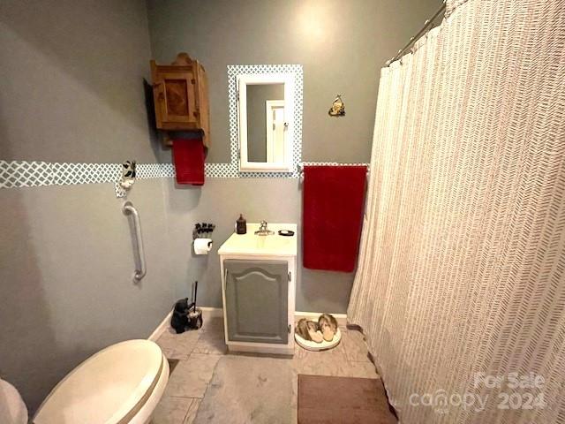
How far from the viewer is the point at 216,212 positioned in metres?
1.74

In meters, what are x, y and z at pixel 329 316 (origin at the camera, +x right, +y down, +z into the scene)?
(0.39, 0.87, 1.73)

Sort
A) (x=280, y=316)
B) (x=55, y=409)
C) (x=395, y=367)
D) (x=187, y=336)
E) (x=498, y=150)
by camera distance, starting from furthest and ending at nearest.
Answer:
(x=187, y=336)
(x=280, y=316)
(x=395, y=367)
(x=55, y=409)
(x=498, y=150)

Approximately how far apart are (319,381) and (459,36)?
1.84m

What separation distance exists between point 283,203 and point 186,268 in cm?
104

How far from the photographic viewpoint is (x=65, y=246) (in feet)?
3.14

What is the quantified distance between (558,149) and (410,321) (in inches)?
33.0

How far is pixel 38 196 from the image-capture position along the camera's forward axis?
0.85m

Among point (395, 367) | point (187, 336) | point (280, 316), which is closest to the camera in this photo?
point (395, 367)

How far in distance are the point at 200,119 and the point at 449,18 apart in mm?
1348

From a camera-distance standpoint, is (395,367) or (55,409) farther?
(395,367)

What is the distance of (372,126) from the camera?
1539mm

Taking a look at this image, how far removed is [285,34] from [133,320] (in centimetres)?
222

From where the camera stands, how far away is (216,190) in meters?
1.70

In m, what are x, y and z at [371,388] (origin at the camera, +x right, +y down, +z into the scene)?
(0.55, 1.10, 1.29)

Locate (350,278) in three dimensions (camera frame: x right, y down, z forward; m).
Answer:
(0.57, 0.57, 1.77)

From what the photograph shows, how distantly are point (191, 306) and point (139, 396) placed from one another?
1078 mm

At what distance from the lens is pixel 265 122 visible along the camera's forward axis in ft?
5.19

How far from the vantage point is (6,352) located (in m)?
0.76

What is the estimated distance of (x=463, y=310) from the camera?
2.33ft

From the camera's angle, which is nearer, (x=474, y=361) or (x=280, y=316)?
(x=474, y=361)

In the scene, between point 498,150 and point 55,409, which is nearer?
point 498,150

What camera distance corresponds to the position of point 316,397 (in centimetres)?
123
